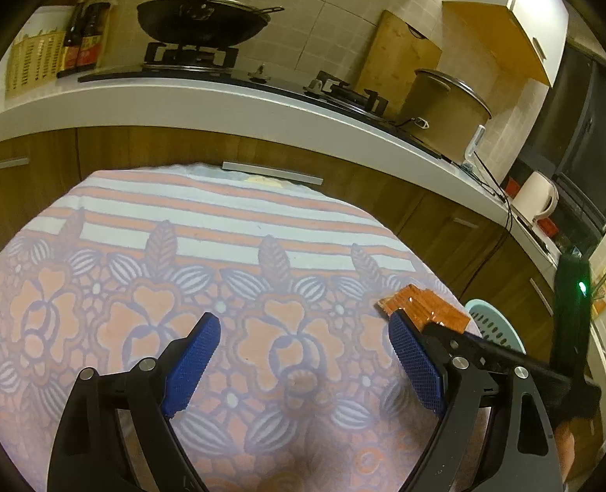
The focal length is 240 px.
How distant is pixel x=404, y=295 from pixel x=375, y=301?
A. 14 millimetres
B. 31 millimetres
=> B
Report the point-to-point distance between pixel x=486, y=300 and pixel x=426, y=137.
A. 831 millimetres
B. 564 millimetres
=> B
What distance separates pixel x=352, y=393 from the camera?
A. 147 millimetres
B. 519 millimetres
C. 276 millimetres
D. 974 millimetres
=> A
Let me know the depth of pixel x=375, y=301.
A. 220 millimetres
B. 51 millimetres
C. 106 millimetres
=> A
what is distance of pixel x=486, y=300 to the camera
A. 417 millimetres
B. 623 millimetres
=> B
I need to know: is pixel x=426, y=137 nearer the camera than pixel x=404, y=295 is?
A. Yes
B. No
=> B
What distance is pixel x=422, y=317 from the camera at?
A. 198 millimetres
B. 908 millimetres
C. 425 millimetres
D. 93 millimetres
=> A
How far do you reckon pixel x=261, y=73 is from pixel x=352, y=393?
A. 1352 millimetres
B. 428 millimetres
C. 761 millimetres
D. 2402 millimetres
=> B
